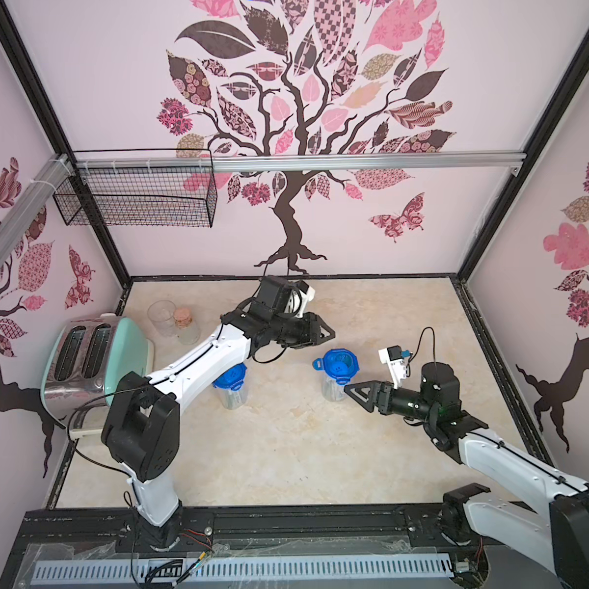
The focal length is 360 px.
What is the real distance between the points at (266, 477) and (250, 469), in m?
0.043
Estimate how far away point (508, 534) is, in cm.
55.6
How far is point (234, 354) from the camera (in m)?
0.593
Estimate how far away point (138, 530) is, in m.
0.754
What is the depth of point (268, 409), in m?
0.933
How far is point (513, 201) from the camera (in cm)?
101.9
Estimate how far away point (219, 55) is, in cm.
77.7
